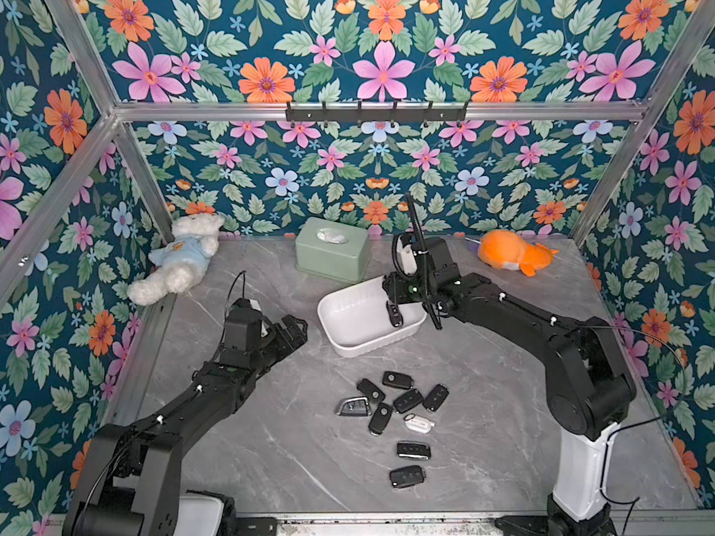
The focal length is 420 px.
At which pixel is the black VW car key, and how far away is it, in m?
(380, 419), 0.888 m
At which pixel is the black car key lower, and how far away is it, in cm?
(409, 449), 83.8 cm
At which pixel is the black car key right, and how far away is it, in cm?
(435, 398), 90.9 cm
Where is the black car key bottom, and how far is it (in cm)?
(408, 475), 80.7 cm
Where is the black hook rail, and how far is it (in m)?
(325, 113), 0.938 m
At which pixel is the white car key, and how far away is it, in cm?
(421, 425), 87.5 cm
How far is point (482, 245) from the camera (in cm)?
112.9
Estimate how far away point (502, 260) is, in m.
1.101
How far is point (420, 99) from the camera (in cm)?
94.4
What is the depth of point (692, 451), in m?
0.858
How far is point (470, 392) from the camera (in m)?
0.933
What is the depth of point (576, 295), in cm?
110.9
